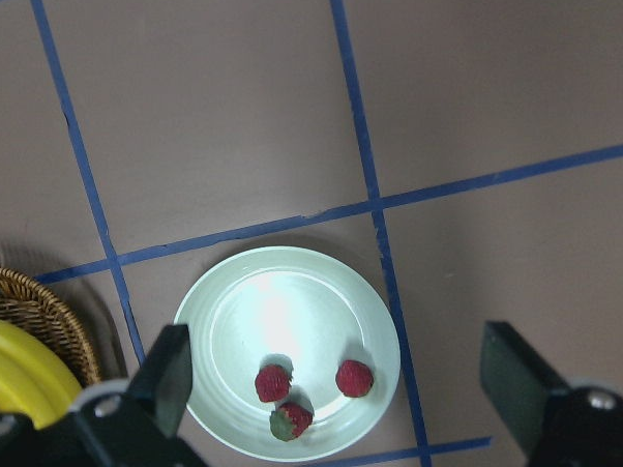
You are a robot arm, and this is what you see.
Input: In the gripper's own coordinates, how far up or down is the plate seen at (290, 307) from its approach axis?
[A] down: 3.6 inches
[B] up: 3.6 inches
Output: A
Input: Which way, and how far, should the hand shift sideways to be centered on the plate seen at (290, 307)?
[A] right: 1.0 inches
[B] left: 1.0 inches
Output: B
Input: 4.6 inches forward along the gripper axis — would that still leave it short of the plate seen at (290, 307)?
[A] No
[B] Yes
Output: B
